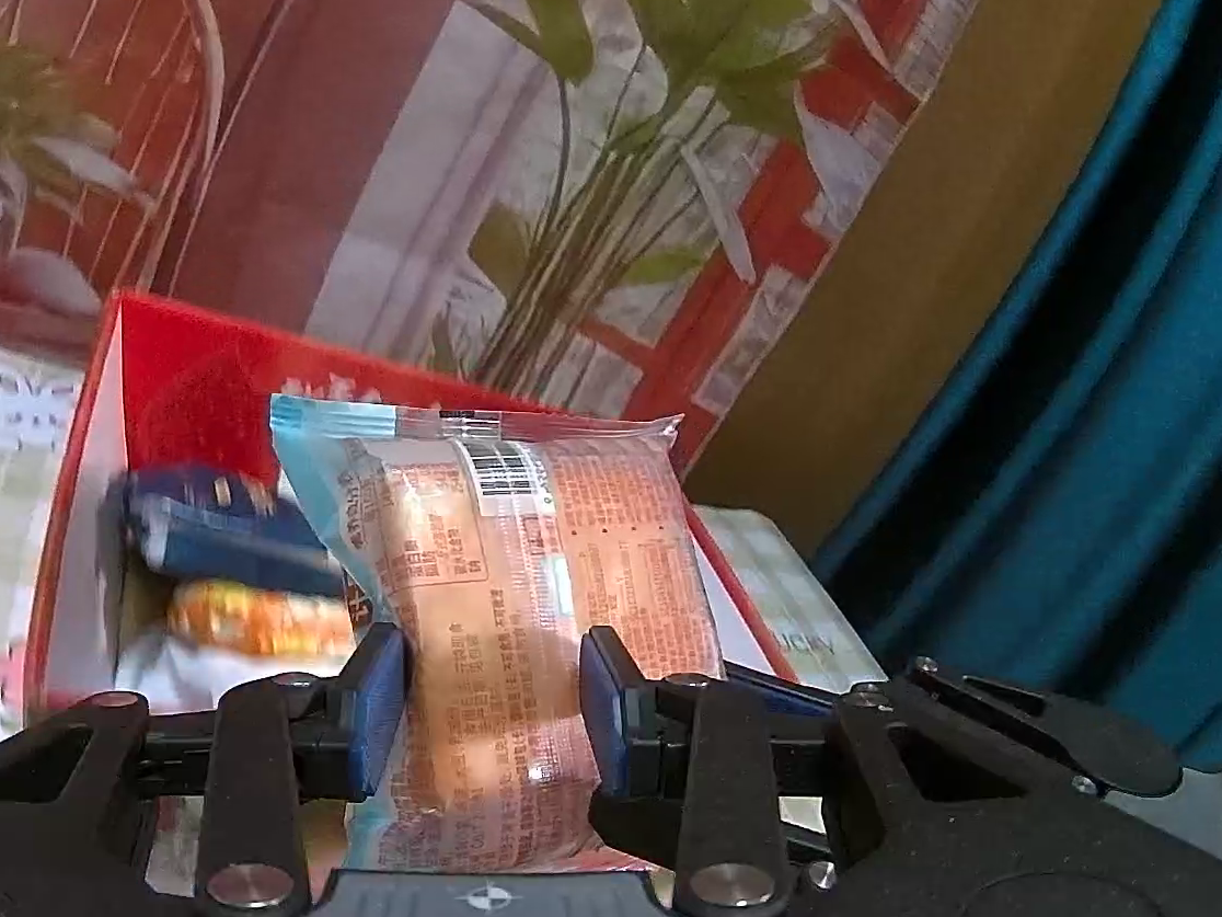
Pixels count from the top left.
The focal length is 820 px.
Is the red box at (180,385) most distant from the right or left edge of the photo? Format: JSON
=> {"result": "right"}
With columns numbered from the right edge, is the column shift that would bring the blue packet at (198,523) to the centre positive or negative? Format: JSON
=> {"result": "negative"}
